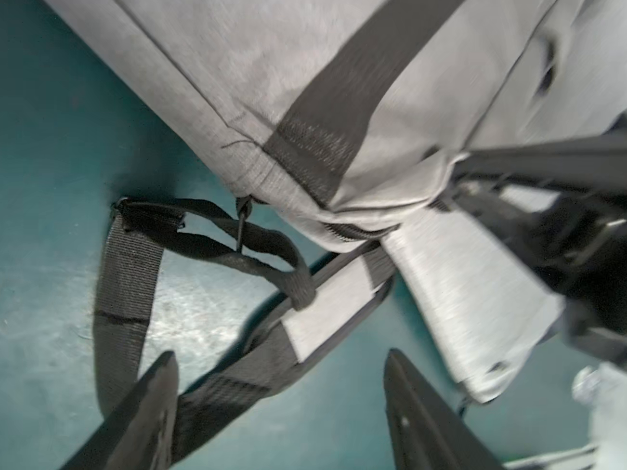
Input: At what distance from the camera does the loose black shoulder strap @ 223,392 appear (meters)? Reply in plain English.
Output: 0.232 m.
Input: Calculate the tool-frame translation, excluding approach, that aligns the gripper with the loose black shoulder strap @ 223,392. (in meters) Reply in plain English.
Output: Shift 0.042 m to the left and 0.135 m down.
